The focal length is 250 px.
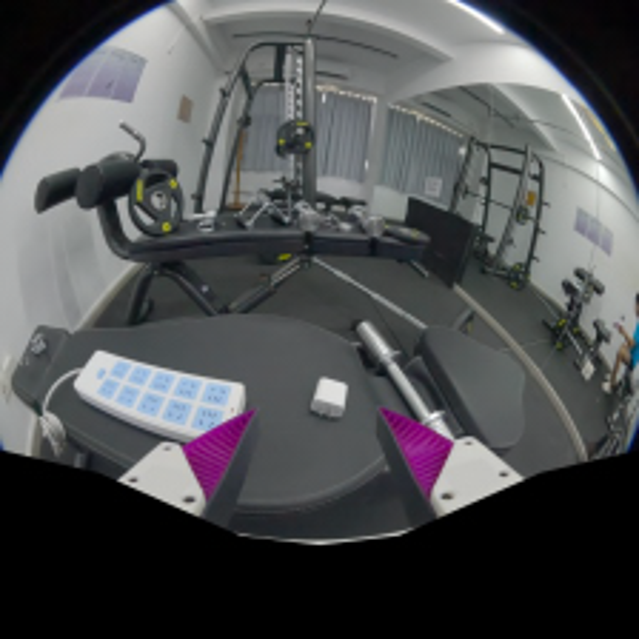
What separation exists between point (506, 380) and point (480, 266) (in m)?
3.447

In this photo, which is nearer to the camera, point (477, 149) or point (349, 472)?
point (349, 472)

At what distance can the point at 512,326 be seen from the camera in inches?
68.65

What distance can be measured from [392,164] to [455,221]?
8.827 ft

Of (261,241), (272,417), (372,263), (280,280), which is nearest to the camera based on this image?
(272,417)

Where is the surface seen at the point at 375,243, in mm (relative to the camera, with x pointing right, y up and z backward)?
(204, 275, -877)

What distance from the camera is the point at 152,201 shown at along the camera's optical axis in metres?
0.637

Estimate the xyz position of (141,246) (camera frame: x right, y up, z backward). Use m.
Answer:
(-0.614, 0.247, -0.667)

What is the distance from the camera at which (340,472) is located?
26.6 centimetres

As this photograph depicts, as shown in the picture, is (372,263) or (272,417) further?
(372,263)

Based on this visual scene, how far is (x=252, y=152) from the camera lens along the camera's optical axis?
3.449 m

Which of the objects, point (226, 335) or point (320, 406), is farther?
point (226, 335)

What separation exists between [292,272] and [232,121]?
3559mm

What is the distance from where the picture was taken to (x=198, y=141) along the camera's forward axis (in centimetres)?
246.0

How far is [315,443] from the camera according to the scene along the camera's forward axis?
29.6 cm

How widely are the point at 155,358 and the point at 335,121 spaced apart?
4.659 meters

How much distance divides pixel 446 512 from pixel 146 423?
0.335 meters

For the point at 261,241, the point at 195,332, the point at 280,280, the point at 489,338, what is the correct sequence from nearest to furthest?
the point at 195,332, the point at 261,241, the point at 280,280, the point at 489,338

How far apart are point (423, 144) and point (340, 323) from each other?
4.555m

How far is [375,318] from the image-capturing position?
5.104 feet

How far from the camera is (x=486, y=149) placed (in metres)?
2.965

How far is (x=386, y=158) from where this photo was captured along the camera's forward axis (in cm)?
383.5

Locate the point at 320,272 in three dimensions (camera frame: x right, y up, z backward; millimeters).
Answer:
(10, 376, -2017)
